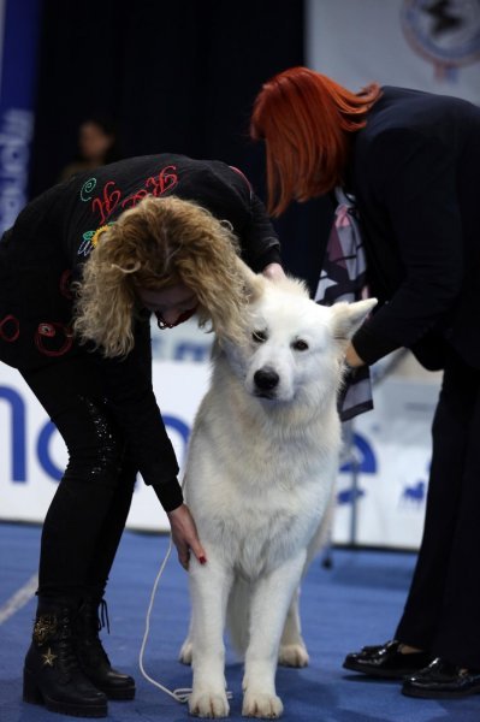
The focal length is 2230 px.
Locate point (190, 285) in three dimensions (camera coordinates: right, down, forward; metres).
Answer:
(-0.11, -0.16, 4.75)

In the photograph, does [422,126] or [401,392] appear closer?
[422,126]

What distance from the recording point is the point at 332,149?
6.02 meters

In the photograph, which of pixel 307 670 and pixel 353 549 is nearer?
pixel 307 670

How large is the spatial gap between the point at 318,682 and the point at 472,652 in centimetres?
47

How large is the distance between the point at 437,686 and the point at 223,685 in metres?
0.84

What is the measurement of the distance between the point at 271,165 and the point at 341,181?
0.87 feet

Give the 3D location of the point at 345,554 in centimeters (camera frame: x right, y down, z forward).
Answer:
(55, 100, 1155)

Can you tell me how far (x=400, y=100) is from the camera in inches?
243

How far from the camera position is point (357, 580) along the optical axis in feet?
33.4

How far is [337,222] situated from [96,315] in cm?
213

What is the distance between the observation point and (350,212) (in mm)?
6504

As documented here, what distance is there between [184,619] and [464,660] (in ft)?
6.09

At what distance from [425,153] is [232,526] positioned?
110 centimetres

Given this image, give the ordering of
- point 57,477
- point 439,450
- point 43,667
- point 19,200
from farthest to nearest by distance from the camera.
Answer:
1. point 19,200
2. point 57,477
3. point 439,450
4. point 43,667

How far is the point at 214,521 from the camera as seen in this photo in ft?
18.9

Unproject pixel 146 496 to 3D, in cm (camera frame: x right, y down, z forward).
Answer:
(-49, 71, 1165)

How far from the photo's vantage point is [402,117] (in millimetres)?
5902

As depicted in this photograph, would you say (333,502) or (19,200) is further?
(19,200)

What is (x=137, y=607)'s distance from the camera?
8.24 m

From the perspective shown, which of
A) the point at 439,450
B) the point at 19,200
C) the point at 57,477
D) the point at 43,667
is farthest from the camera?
the point at 19,200

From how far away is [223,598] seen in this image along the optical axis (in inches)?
226

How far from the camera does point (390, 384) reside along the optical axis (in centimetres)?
1188
